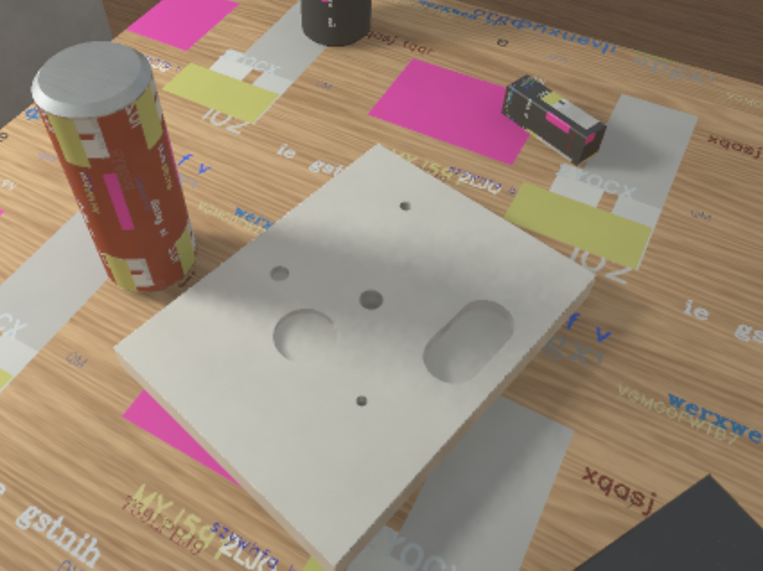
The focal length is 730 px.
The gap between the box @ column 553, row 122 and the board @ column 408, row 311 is 0.08 metres.
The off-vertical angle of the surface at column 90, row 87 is 90°.
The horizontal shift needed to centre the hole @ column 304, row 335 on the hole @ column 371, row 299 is 0.04 metres.
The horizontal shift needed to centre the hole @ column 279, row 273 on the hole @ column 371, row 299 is 0.05 metres.
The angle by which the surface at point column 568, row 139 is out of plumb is 1°.
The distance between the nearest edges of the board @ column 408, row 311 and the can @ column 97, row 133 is 0.02 metres.
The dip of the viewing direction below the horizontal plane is 53°.
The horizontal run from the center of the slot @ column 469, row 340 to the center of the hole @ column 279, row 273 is 0.11 metres.
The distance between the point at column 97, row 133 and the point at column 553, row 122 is 0.28 metres.
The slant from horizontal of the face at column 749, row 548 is 0°.
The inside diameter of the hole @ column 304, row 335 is 0.03 metres.
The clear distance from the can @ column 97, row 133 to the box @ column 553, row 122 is 0.23 metres.
